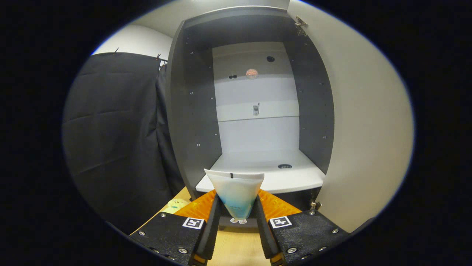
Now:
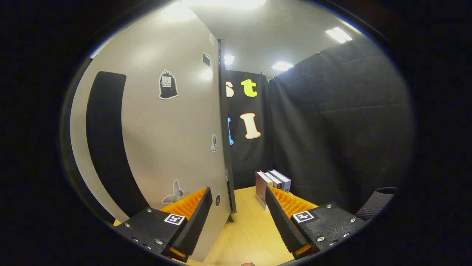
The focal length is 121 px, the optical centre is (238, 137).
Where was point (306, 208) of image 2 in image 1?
on the gripper
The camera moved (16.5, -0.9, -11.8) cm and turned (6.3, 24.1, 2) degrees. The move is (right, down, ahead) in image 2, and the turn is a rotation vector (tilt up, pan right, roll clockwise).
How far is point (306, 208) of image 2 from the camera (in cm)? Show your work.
Match in image 1: it moves with the camera, so can't triangulate
Estimated depth ≈ 8.0 cm
